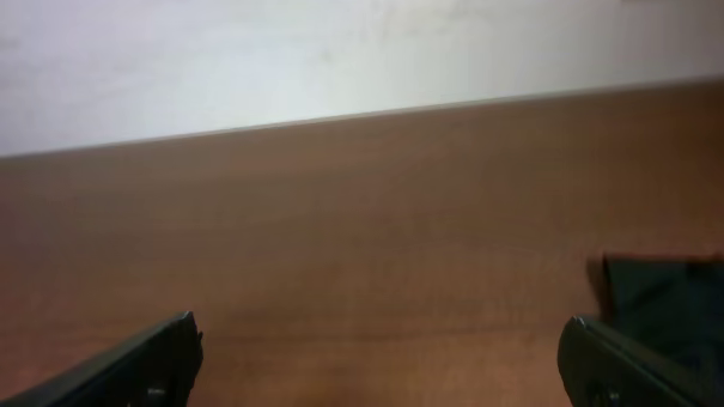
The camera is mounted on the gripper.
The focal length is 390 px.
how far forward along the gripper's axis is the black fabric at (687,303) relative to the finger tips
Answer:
Approximately 138mm.
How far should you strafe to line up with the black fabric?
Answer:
It's 211mm to the right.
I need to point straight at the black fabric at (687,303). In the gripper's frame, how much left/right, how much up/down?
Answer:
It's 211mm to the right and 110mm down in the gripper's frame.
